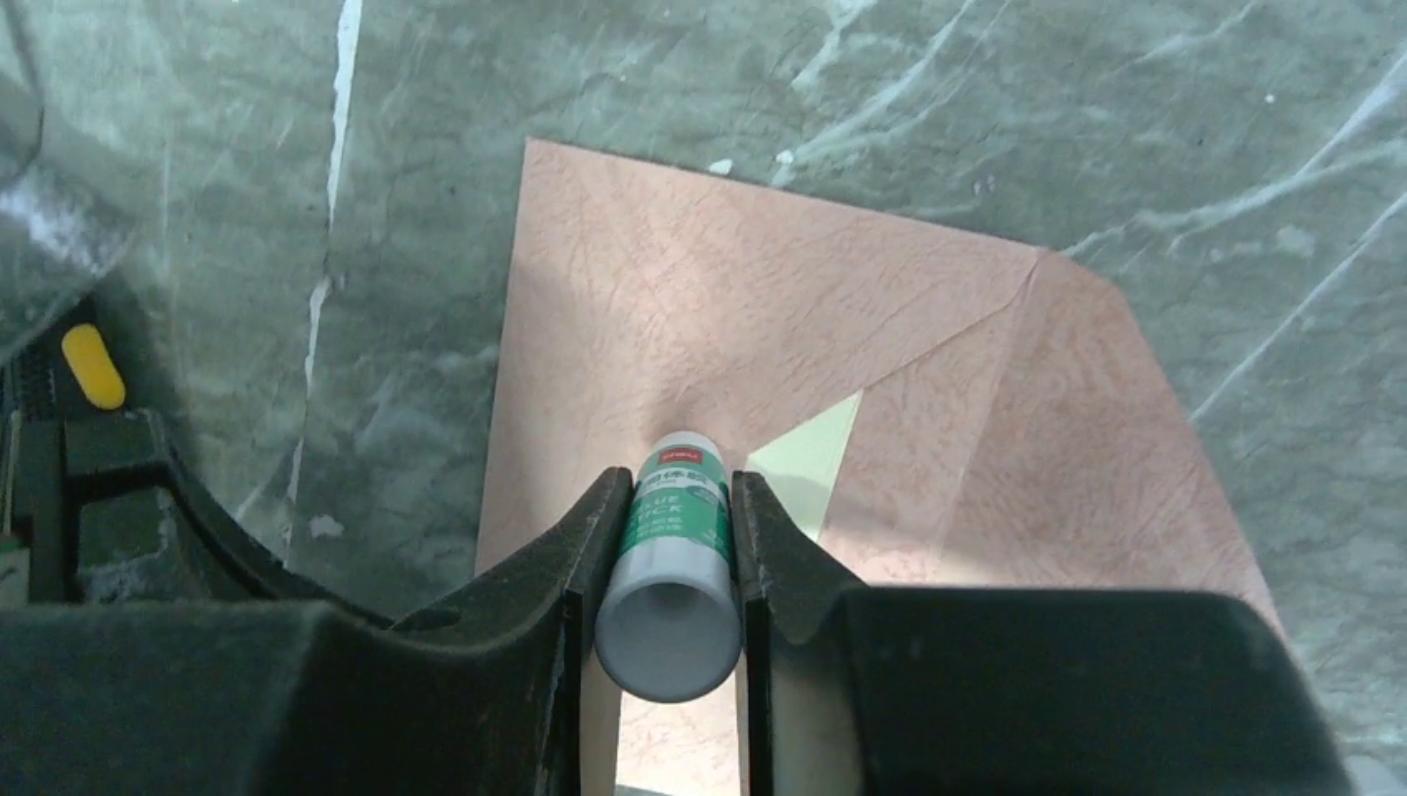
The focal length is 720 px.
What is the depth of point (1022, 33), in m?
0.14
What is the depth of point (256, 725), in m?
0.03
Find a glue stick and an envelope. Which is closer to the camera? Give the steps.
Glue stick: at (666, 621), depth ≈ 9.9 cm
Envelope: at (901, 360), depth ≈ 16.0 cm
Depths: 9.9 < 16.0
Answer: glue stick
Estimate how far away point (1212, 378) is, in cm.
16.0
